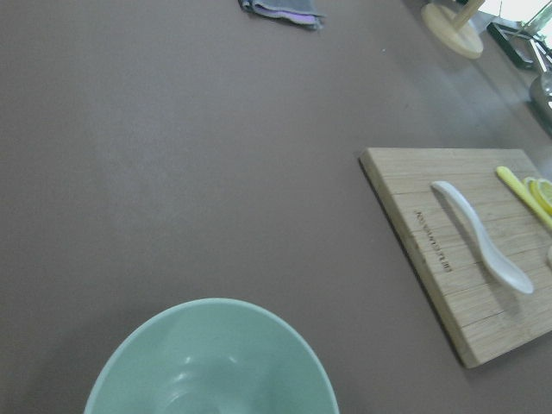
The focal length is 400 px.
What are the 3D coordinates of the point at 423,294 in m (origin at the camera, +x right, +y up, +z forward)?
(0.151, -0.088, 0.413)

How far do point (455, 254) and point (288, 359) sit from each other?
0.881ft

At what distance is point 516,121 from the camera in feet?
2.585

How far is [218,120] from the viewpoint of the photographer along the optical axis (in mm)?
421

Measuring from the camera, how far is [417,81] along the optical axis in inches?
27.12

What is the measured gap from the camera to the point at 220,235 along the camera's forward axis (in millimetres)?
346

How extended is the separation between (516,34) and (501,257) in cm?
84.3

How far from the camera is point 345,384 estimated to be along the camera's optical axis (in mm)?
323

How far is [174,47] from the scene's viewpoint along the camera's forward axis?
17.88 inches

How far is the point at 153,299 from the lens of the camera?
0.955 ft

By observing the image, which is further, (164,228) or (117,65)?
(117,65)

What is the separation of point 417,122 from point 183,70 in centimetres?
36.1

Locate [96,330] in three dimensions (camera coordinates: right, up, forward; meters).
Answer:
(-0.119, -0.080, 0.264)

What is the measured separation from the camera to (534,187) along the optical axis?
1.879 ft

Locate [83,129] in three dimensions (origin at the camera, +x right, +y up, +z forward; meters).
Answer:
(-0.164, 0.068, 0.341)

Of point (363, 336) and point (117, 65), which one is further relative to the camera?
point (117, 65)

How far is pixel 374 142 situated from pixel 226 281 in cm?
30.4

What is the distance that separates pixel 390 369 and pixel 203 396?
0.173 m

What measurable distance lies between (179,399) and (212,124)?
263 millimetres

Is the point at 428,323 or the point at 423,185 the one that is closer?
the point at 428,323

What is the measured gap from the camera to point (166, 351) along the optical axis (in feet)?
0.787

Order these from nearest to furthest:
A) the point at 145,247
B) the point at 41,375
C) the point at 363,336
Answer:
the point at 41,375
the point at 145,247
the point at 363,336

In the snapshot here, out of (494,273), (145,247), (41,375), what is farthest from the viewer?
(494,273)
